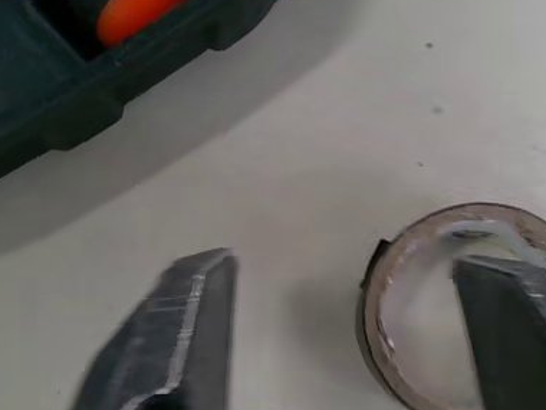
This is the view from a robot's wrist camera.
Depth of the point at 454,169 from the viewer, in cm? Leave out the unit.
14
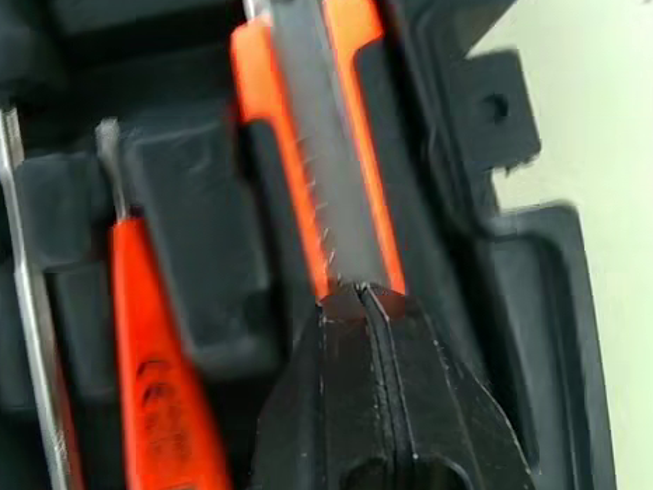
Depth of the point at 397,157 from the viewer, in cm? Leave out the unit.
10
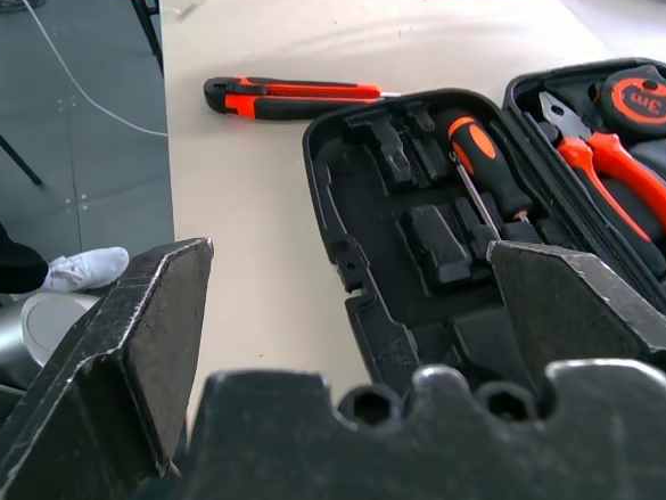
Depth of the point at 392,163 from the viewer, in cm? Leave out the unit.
29
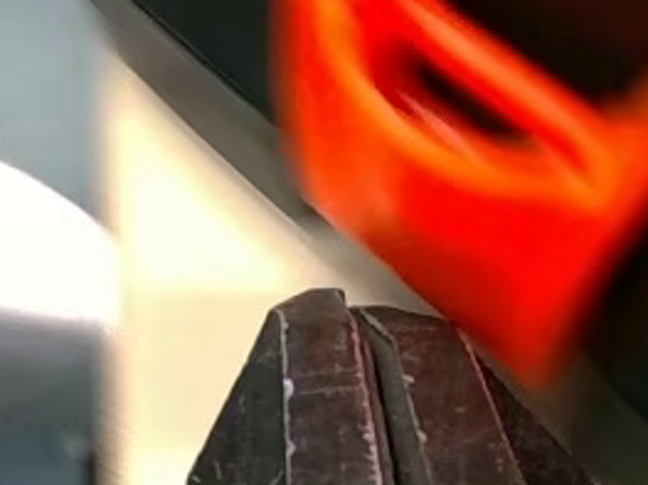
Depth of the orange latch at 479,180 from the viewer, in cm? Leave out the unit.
8
